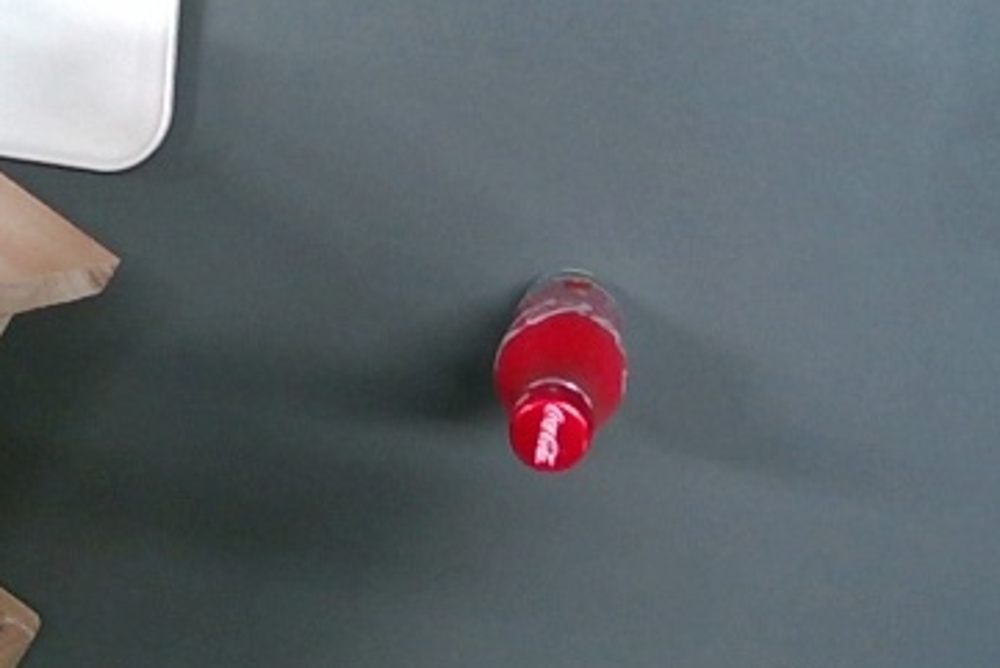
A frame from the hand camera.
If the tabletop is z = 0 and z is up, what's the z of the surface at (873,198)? Relative to the tabletop, the height of the surface at (873,198) is 0 millimetres.
